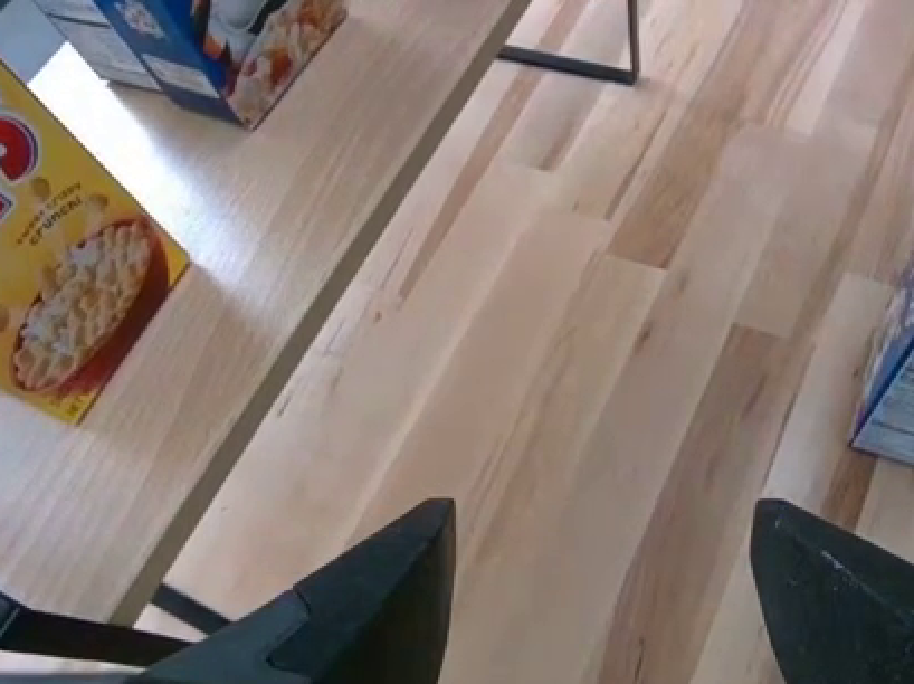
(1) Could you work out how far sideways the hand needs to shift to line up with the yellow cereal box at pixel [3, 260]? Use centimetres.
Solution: Lining my fingers up with the yellow cereal box at pixel [3, 260] takes a sideways move of 16.3 cm left.
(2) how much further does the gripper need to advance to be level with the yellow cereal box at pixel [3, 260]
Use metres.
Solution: The axial distance from the jaws to the yellow cereal box at pixel [3, 260] is 0.106 m.
